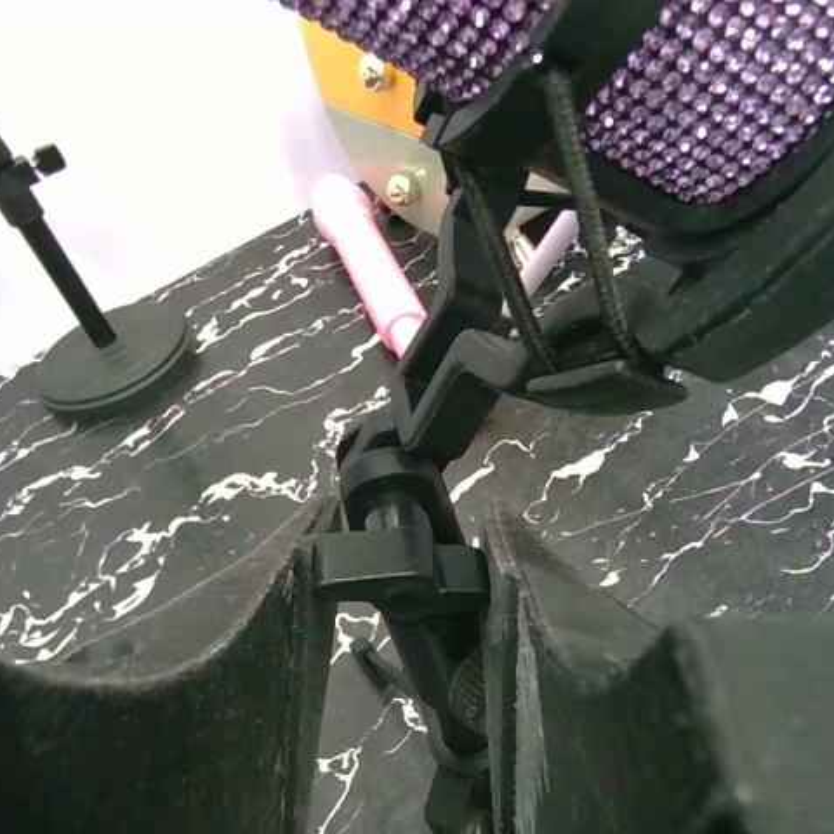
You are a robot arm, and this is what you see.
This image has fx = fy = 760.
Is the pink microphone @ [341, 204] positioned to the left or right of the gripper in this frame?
left
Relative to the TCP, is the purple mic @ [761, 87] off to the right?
yes
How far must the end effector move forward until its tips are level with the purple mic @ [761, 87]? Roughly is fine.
16 millimeters
